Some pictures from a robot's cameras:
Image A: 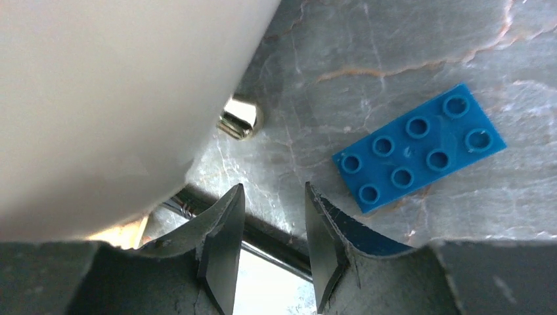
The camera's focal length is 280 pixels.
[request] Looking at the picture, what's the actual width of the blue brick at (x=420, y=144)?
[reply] approximately 32 mm
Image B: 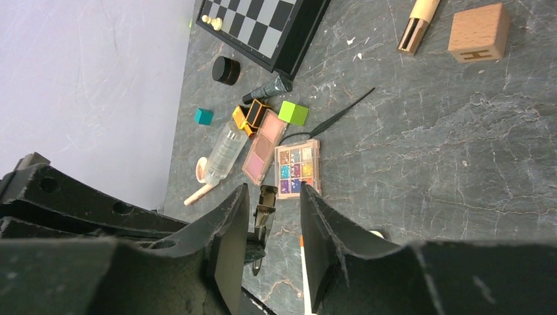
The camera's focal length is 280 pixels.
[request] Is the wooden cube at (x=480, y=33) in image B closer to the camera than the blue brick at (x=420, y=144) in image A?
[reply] nope
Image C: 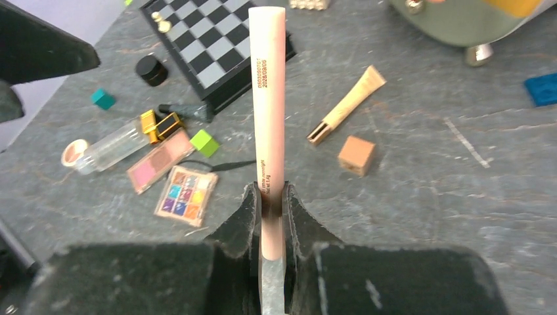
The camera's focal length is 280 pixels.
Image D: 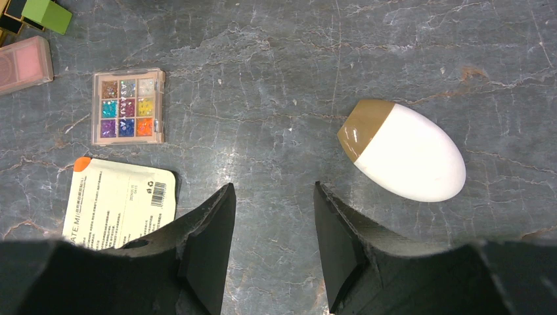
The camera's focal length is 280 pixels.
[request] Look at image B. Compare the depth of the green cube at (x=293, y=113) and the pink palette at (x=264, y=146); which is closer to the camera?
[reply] the green cube
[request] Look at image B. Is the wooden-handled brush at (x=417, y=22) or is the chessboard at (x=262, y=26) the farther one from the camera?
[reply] the chessboard
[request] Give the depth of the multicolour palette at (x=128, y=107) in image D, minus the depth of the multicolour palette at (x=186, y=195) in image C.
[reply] -104 mm
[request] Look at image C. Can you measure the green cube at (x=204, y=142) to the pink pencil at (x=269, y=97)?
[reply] approximately 290 mm
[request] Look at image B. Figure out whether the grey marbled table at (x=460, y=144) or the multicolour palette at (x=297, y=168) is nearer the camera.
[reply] the grey marbled table
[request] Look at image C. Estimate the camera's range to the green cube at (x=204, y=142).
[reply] approximately 382 mm
